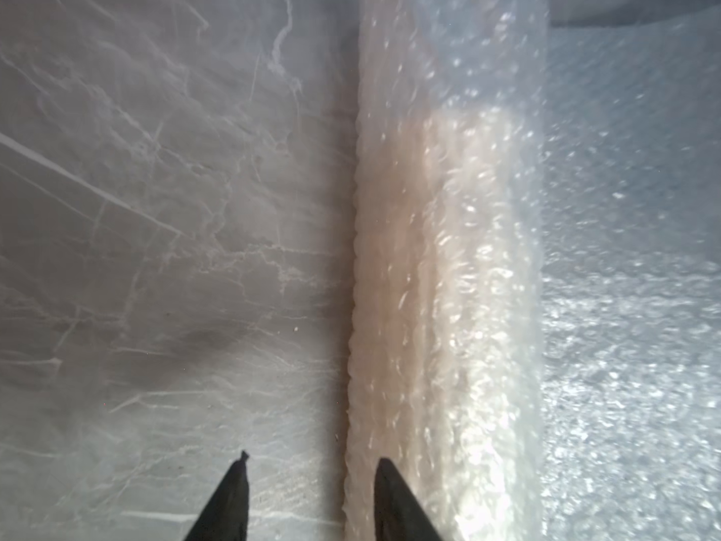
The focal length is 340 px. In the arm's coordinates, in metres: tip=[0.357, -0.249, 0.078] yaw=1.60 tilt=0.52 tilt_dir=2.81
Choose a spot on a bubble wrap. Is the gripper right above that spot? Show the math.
Bubble wrap: pixel (677, 325)
Where the gripper would land: (291, 407)
Offset right in the image ≈ 0.220 m
Offset up in the image ≈ 0.031 m
Image right, in the arm's axes = (cos(yaw), sin(yaw)) = (cos(1.60), sin(1.60)) = (-0.029, 1.000)
Image up, in the arm's axes = (-sin(yaw), cos(yaw)) = (-1.000, -0.029)
Move = offset right * image right + offset up * image up = 0.220 * (-0.029, 1.000) + 0.031 * (-1.000, -0.029) = (-0.037, 0.219) m
New position = tip + move = (0.357, -0.249) + (-0.037, 0.219) = (0.320, -0.030) m
Length of the move = sqrt((-0.037)^2 + 0.219^2) = 0.222 m
Lined up (within 0.02 m)? 0.222 >= 0.02, so no
